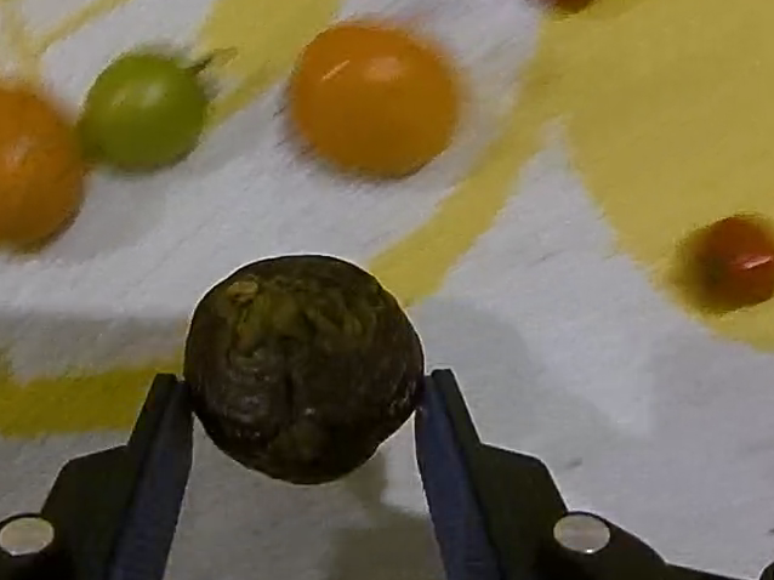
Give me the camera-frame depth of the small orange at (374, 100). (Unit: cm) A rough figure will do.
Approximately 17 centimeters

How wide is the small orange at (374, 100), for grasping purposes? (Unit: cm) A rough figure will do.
Approximately 4 centimeters

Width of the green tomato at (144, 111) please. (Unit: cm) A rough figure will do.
Approximately 3 centimeters

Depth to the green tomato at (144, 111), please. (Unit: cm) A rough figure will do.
Approximately 17 centimeters

